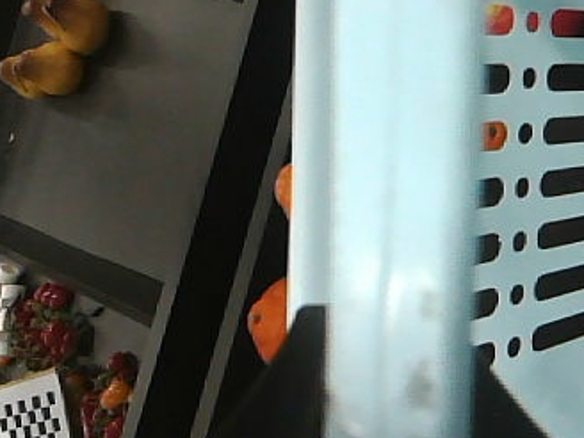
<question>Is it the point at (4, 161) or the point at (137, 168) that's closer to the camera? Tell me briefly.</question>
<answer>The point at (137, 168) is closer.</answer>
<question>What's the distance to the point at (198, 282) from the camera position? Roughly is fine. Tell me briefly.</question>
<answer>92 centimeters or so.</answer>
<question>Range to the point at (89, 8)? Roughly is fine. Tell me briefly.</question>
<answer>I'd say 118 centimeters.</answer>
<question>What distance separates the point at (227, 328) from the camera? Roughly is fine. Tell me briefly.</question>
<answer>It's about 84 centimeters away.</answer>
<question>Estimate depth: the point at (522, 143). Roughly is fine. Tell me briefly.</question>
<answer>Roughly 26 centimeters.</answer>
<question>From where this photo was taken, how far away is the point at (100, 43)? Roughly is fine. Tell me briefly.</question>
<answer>Roughly 120 centimeters.</answer>
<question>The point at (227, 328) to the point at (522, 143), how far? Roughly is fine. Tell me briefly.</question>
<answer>Just about 61 centimeters.</answer>
